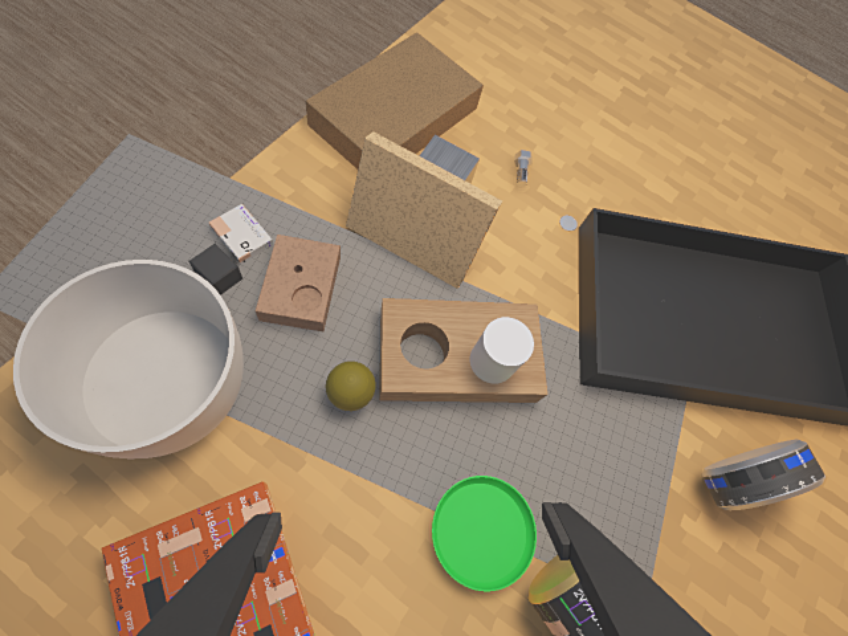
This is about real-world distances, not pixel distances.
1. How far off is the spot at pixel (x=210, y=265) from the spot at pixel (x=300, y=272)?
~7.9 cm
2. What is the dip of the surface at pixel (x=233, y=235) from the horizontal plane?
~0°
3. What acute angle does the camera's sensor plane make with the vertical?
~66°
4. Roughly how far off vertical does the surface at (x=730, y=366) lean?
~90°
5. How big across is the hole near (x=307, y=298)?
~2.7 cm
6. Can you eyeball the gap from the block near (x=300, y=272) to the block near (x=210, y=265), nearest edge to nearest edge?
~2.5 cm
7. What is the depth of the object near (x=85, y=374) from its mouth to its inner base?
~7.5 cm
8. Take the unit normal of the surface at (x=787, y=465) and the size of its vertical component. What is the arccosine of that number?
~11°
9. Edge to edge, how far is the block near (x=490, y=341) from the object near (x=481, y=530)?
~6.7 cm
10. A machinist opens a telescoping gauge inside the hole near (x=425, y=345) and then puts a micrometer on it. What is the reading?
~4.4 cm
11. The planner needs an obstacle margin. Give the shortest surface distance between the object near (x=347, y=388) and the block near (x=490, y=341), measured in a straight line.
~0.5 cm
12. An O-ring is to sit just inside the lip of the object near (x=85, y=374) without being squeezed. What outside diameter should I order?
~14.0 cm
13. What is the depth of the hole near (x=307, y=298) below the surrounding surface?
~0.6 cm
